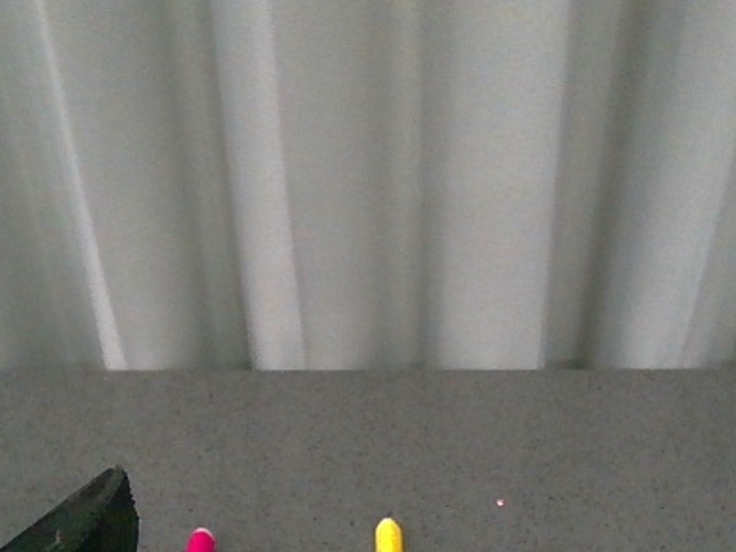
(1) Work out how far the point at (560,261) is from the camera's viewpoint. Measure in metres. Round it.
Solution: 0.62
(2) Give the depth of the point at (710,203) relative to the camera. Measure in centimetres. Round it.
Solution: 56
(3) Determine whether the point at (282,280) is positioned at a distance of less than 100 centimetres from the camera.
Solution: yes
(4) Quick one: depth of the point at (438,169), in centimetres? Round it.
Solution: 59
